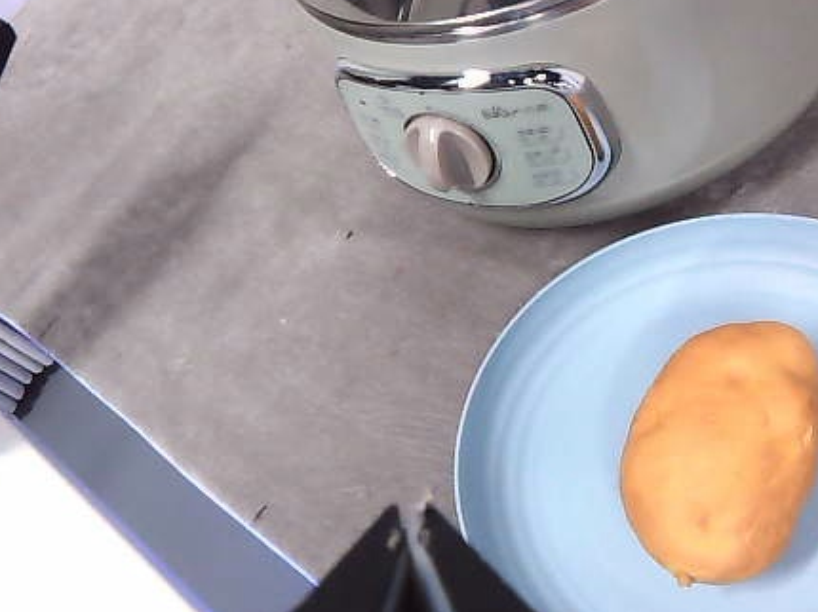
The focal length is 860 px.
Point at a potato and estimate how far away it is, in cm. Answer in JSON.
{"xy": [720, 468], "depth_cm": 27.4}
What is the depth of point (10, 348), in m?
1.571
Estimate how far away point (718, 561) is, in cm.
27.5
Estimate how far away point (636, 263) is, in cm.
36.7
